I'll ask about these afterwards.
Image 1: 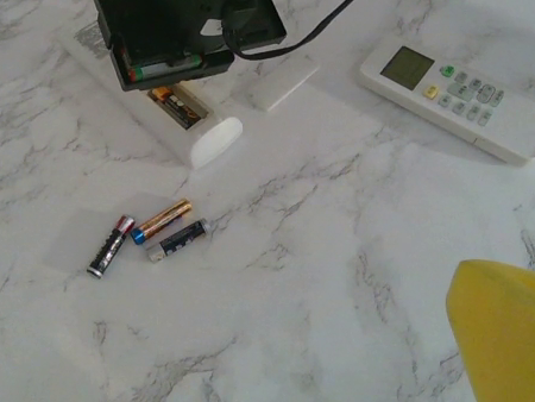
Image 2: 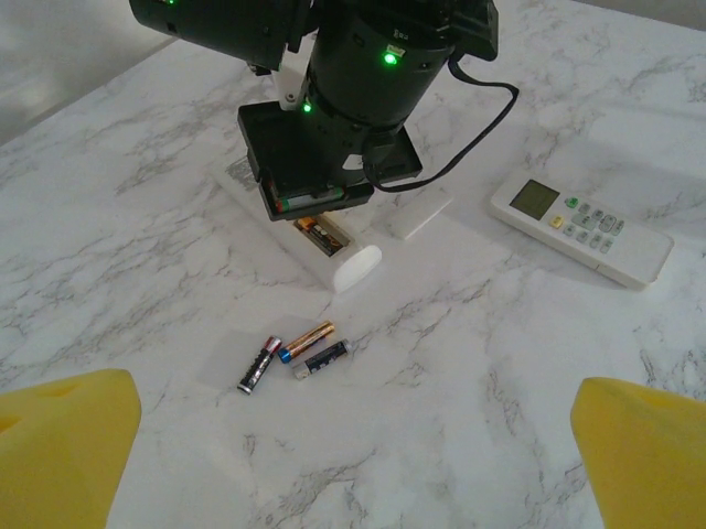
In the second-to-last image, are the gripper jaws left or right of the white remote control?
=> left
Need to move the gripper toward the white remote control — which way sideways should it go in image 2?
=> right
